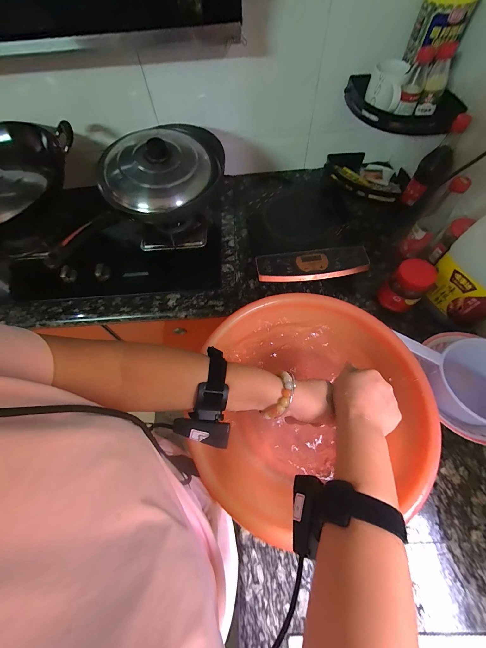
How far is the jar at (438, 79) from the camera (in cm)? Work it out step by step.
Edge pixels: (450, 42), (425, 116)
Physical size ≈ 18.3 cm
Size in pixels = sqrt((450 - 425)^2 + (116 - 42)^2) = 78 px
Focal length ≈ 250 px
Depth = focal length * physical size / size in pixels = 250 * 18.3 / 78 = 58.7 cm
